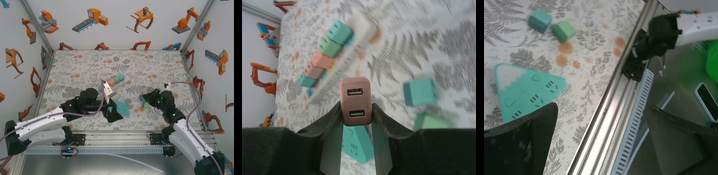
I need to line up with the rail at x=608, y=106. How far sideways? Use mm. Reply in plain English. -> Measured left/right from the fingertips, the rail at x=608, y=106 sits 21 millimeters to the right.
Please say whether the triangle at x=524, y=91 lies to the right of the robot's hand. Answer yes or no. -> No
Determine the axial distance between the fingertips and the triangle at x=524, y=91. Use mm. Reply in plain English. -> Projected onto the approach axis, the distance from the fingertips to the triangle at x=524, y=91 comes to 86 millimeters.
